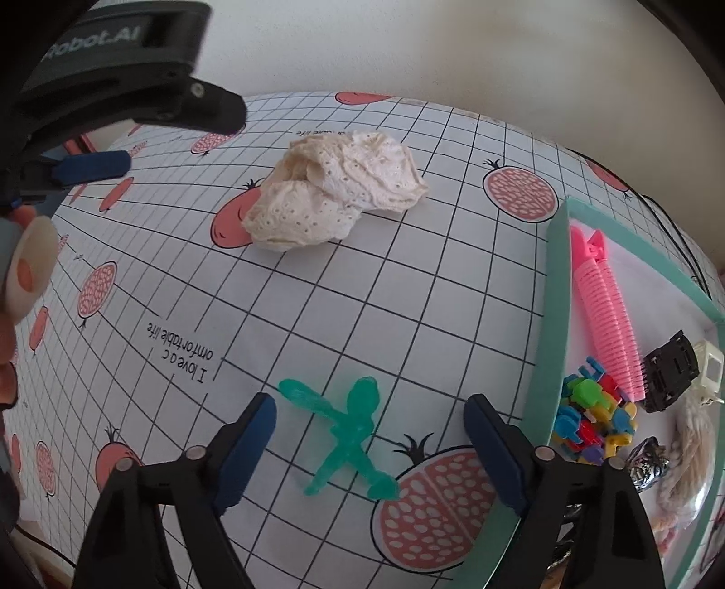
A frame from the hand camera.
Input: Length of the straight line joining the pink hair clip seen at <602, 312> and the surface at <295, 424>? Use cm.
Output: 16.8
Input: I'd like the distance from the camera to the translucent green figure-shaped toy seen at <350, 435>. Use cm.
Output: 11.6
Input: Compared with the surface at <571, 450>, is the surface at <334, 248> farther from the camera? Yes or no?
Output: Yes
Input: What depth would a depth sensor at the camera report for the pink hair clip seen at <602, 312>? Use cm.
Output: 11.0
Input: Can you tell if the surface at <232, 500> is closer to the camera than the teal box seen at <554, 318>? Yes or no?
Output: Yes
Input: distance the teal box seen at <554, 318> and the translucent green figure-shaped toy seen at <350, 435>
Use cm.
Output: 11.5
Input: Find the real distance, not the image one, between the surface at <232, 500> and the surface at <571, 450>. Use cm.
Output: 14.8
